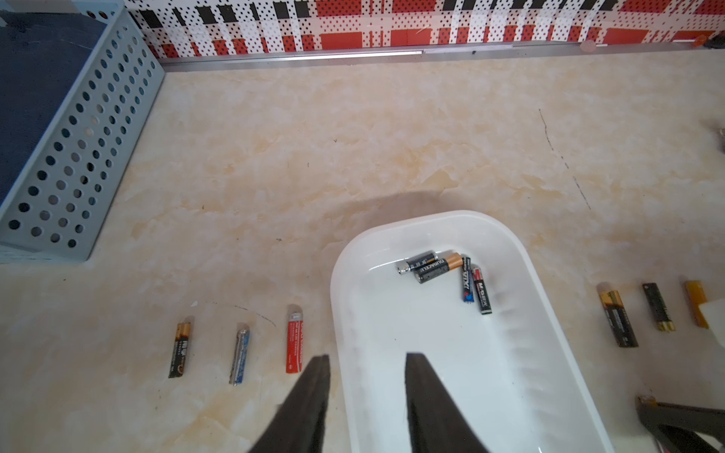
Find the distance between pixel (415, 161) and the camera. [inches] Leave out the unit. 12.7
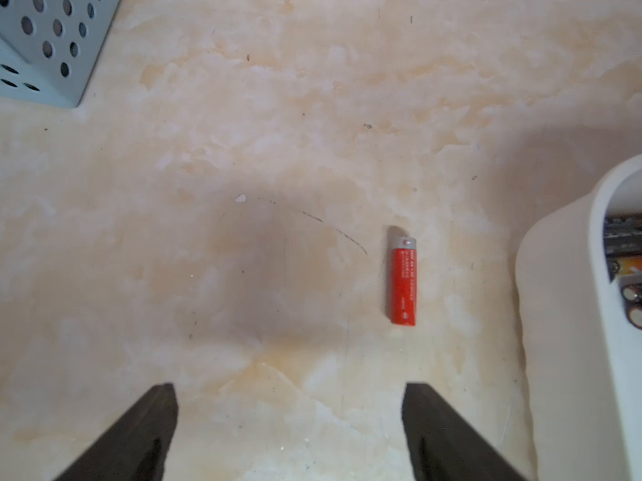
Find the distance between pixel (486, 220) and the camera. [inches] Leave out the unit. 8.3
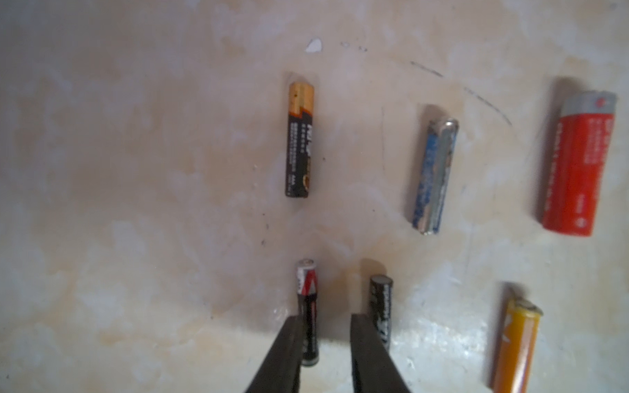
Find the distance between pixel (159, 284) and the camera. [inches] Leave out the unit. 4.6
